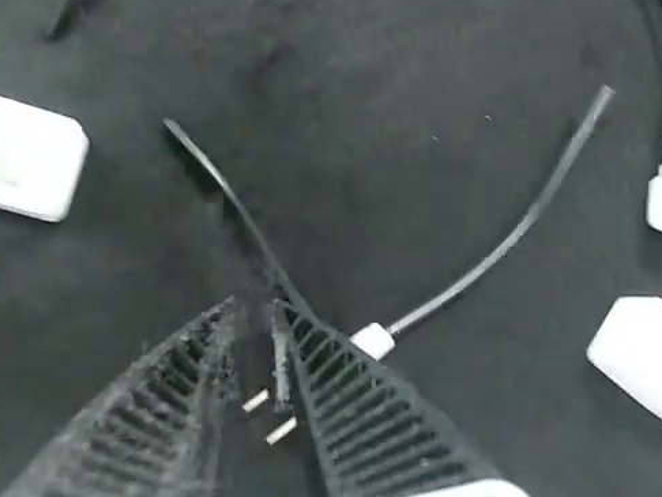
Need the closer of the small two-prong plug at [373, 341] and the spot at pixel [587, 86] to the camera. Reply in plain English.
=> Of the small two-prong plug at [373, 341] and the spot at pixel [587, 86], nearest the camera position is the small two-prong plug at [373, 341].
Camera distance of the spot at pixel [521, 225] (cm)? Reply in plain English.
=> The z-distance from the camera to the spot at pixel [521, 225] is 23.4 centimeters.
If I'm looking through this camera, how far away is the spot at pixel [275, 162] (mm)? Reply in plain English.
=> Along the camera's viewing axis, the spot at pixel [275, 162] is 212 millimeters out.
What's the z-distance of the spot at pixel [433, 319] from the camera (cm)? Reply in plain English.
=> The camera is separated from the spot at pixel [433, 319] by 22.1 centimeters.
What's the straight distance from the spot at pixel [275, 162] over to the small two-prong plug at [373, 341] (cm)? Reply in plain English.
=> Between the spot at pixel [275, 162] and the small two-prong plug at [373, 341], the distance is 6.9 centimeters.
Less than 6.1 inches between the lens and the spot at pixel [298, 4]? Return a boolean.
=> false
